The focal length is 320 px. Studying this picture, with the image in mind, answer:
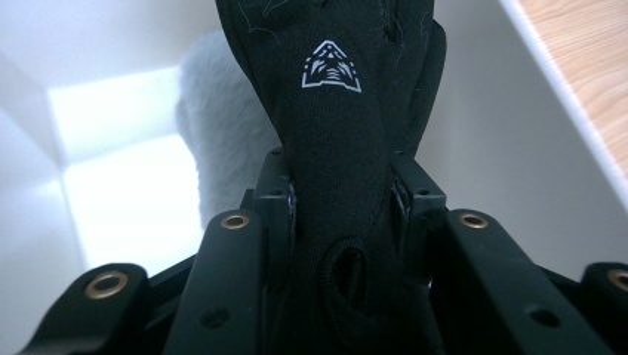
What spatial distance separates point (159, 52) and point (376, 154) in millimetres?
210

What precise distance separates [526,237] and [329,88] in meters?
0.24

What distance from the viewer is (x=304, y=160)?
9.2cm

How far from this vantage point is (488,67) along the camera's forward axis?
30.0 centimetres

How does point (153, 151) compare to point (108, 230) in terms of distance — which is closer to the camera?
point (108, 230)

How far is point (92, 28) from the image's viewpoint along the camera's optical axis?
0.22 meters

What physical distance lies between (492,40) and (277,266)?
1.090 ft

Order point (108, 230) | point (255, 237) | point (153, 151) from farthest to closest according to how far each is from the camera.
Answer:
point (153, 151)
point (108, 230)
point (255, 237)

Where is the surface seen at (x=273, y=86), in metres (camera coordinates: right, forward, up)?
(-0.013, 0.104, 0.029)

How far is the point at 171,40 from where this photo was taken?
23.5 cm

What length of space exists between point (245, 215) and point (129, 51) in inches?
8.46

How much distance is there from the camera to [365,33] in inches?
4.30

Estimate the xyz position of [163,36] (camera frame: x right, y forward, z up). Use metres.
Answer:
(-0.110, 0.235, 0.104)

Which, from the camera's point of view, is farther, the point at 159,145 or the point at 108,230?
the point at 159,145

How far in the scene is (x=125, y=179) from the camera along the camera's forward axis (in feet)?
0.68

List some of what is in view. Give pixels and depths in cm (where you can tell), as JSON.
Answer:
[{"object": "black glove", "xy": [336, 96], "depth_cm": 9.5}, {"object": "grey fuzzy garment", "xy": [216, 141]}, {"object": "white bin", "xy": [510, 148], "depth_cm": 27.8}]

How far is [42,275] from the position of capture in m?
0.18

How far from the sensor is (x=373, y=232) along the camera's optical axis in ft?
0.28
